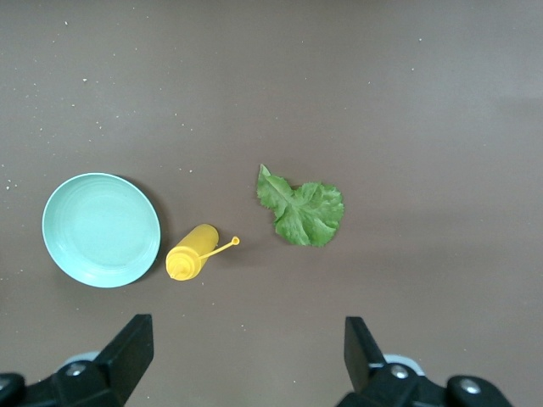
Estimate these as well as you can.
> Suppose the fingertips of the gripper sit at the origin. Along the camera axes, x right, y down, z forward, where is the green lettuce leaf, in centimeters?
[6.9, -4.9, 39.3]
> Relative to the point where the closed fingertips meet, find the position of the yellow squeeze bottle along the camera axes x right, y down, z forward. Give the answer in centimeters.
[-10.0, 0.9, 25.9]
